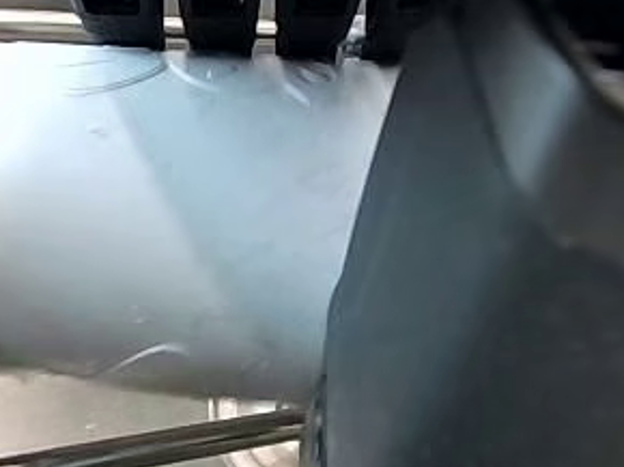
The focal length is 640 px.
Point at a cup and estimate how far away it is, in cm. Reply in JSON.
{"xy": [119, 218], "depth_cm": 9.2}
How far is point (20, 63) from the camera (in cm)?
10.1
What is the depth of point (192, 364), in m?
0.092
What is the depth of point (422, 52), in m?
0.066
